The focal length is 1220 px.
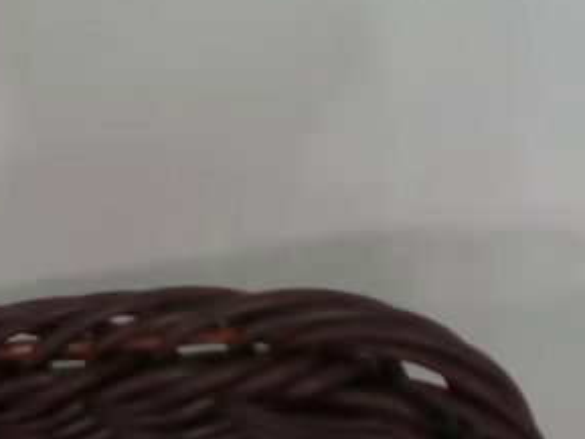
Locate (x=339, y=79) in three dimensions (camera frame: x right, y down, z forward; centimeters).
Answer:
(1.2, -3.8, 34.2)

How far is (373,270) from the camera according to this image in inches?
12.71

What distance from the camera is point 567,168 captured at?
32.0cm

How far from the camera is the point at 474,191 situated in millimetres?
323

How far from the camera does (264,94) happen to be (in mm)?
345

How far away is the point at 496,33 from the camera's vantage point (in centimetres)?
33.5

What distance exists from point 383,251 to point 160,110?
0.258 feet

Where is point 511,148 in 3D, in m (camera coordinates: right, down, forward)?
(0.056, -0.018, 0.325)

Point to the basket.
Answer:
[128,375]

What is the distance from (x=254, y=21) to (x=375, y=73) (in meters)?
0.039

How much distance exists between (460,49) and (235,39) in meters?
0.063

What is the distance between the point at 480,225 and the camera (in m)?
0.321

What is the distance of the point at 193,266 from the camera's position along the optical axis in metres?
0.334

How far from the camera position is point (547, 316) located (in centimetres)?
31.1
